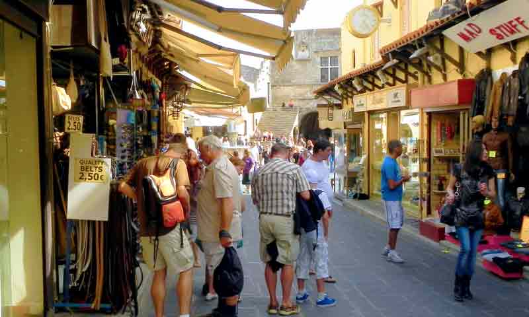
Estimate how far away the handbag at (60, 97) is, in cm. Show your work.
Opposite edges: (54, 83), (56, 115)
Real size ≈ 30.1 cm
Size in pixels = sqrt((56 - 54)^2 + (115 - 83)^2) = 32 px
Focal length ≈ 560 px
Distance from the camera = focal length * real size / size in pixels = 560 * 30.1 / 32 = 526.8 cm
